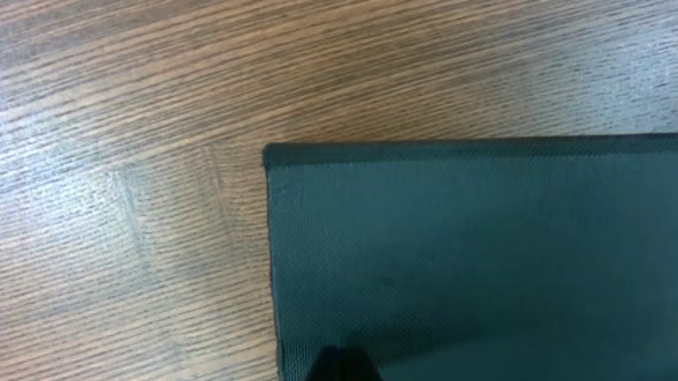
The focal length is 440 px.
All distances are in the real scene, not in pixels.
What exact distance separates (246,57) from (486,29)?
9.7 cm

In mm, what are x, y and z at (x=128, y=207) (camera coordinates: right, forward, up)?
(-83, 175, -7)

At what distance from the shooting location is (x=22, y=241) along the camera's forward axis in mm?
173

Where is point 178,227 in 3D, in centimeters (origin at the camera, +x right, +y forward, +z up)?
(-6.4, 17.7, -1.5)

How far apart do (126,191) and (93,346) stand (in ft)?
0.22

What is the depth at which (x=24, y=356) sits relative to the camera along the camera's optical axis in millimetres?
178

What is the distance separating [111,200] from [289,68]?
0.287 feet

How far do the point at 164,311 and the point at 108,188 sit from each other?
2.14 inches

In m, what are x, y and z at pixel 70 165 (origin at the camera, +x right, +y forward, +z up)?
(-0.104, 0.171, 0.010)

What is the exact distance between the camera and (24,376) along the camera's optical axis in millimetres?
179

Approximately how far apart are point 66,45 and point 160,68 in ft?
0.11

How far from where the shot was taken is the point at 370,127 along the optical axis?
0.587 feet

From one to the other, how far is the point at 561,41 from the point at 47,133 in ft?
0.68

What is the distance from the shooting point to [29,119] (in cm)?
16.8

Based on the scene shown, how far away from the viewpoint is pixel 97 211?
0.17m

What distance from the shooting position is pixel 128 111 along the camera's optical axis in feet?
0.56

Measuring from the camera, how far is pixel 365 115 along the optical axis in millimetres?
178

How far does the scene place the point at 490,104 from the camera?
18.2cm
